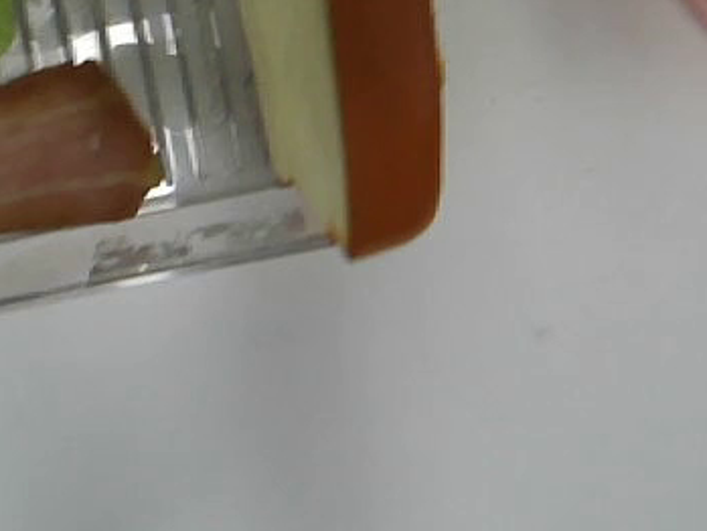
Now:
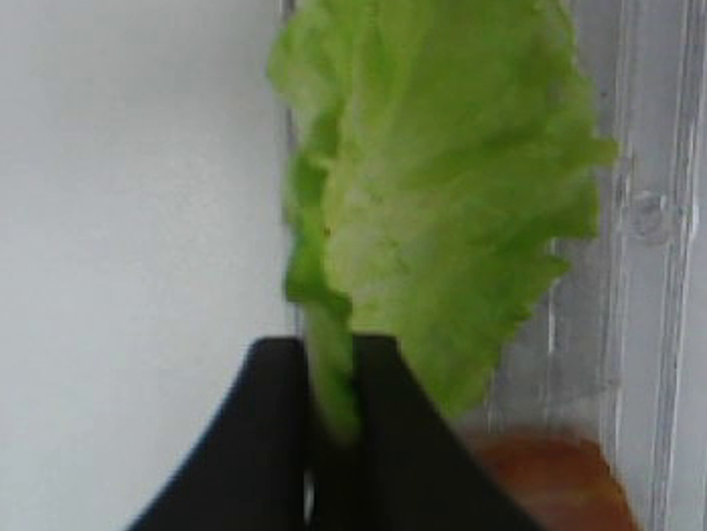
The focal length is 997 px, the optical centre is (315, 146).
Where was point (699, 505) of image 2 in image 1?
[178, 98]
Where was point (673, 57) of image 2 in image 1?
out of view
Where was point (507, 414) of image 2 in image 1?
[29, 50]
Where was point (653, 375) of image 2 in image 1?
[129, 15]
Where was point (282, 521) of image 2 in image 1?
on the gripper
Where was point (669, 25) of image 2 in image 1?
out of view
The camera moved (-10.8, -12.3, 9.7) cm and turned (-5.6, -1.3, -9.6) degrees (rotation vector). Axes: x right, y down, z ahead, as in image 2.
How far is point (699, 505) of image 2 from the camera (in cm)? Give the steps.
Same point in image 1: (178, 98)
Lens distortion: small
Corrected for the turn = (178, 98) rotated by (5.6, 1.3, 9.6) degrees = (218, -20)
Shift in y = -20 − 505 = -525 px
Pixels from centre = -20 − 146 = -166 px
Depth = (focal length × move down − pixels from centre × move ahead) ÷ shift = (997 × (-12.3) − (-166) × 9.7) ÷ (-525) = (-12263.1 − (-1610.2)) ÷ (-525) = -10652.9 ÷ (-525) = 20.3 cm
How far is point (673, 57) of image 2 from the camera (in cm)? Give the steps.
Same point in image 1: out of view, so can't triangulate
Estimated depth ≈ 18.4 cm
